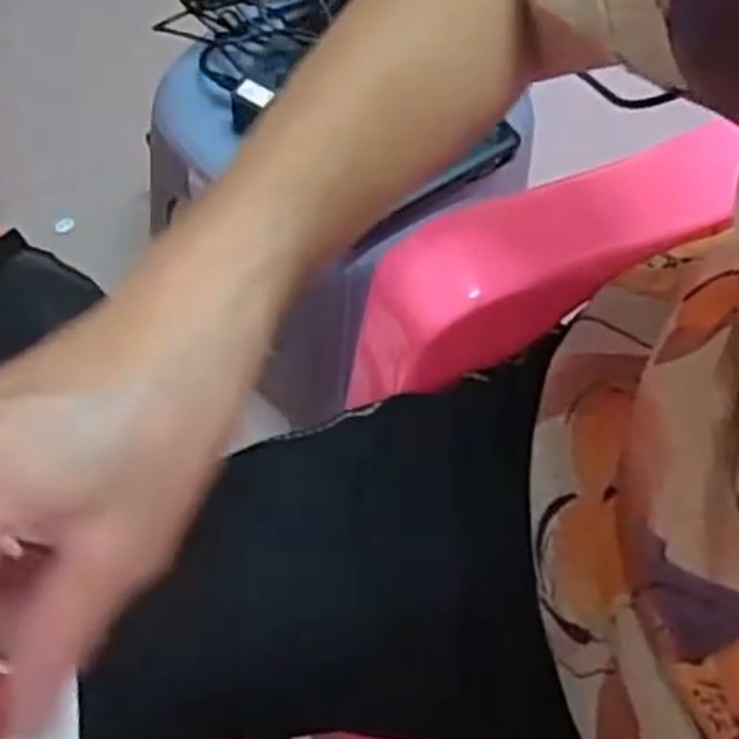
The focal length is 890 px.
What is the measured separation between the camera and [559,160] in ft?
2.279

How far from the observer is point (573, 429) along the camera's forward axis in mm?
427

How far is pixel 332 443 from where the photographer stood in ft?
1.537

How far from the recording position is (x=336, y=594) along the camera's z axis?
0.466 metres

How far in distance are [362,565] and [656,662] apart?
6.23 inches

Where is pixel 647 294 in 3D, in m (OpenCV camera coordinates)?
(0.133, -0.039, 0.453)

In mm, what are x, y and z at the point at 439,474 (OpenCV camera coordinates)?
(34, 53, 480)

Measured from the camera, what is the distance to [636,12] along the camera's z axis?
11.11 inches

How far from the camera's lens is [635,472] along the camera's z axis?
376mm

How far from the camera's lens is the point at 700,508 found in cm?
33.1

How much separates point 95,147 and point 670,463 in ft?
3.279

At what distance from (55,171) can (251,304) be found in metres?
1.006

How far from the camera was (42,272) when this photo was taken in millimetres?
860

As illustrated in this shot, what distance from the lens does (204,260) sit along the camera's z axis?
24.2 centimetres

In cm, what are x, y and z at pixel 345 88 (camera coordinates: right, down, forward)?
(-0.9, -9.2, 28.5)
